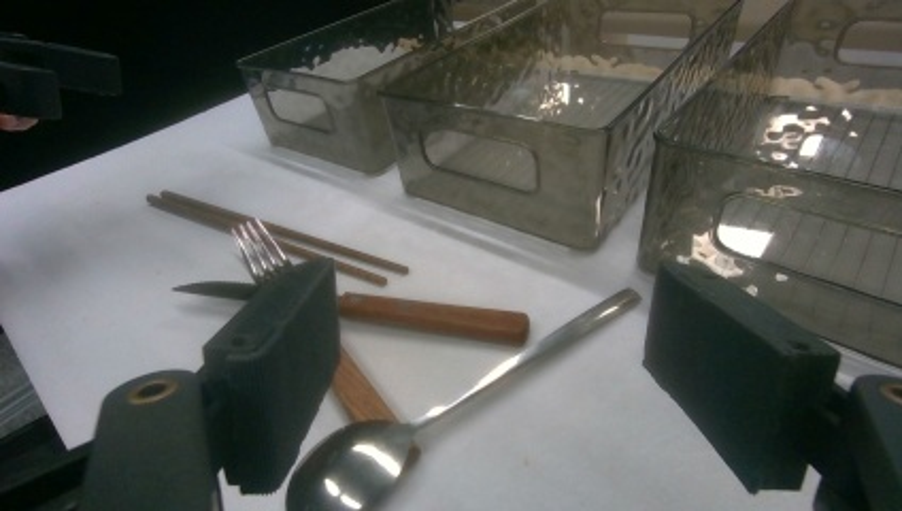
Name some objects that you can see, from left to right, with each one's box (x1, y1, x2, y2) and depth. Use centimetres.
wooden chopstick: [147, 194, 387, 287], 34.8 cm
wooden chopstick: [160, 189, 408, 275], 36.7 cm
knife with wooden handle: [174, 281, 530, 347], 21.8 cm
fork with wooden handle: [232, 219, 396, 422], 30.6 cm
clear plastic bin: [238, 0, 538, 175], 34.5 cm
metal spoon: [287, 290, 640, 511], 17.6 cm
clear plastic bin: [381, 0, 740, 249], 22.7 cm
clear plastic bin: [638, 0, 902, 368], 17.2 cm

